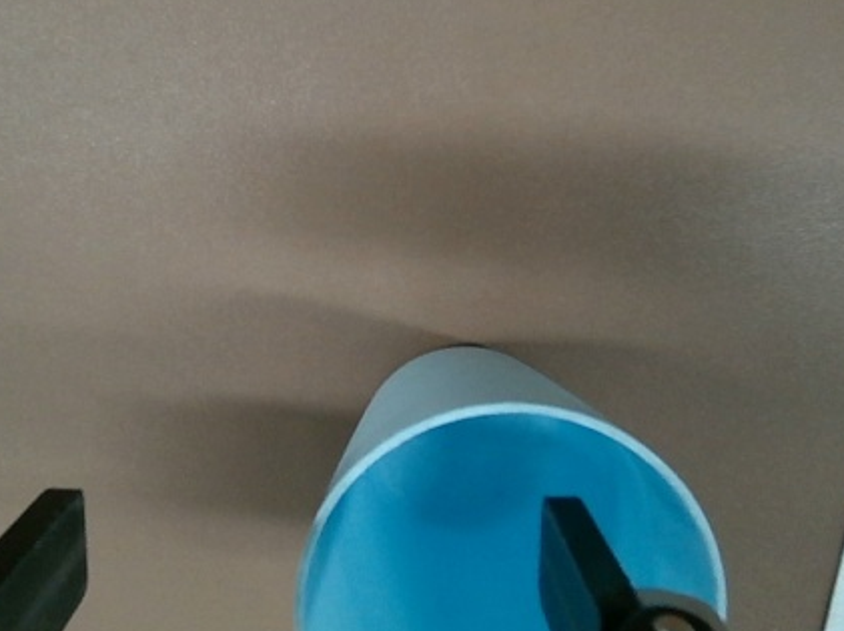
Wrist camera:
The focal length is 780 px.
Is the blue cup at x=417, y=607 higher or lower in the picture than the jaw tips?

The blue cup at x=417, y=607 is lower in the picture.

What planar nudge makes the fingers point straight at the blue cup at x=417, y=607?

2.3 cm right and 2.8 cm down in the tool frame.

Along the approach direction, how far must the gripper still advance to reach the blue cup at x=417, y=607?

Approximately 1.8 cm.

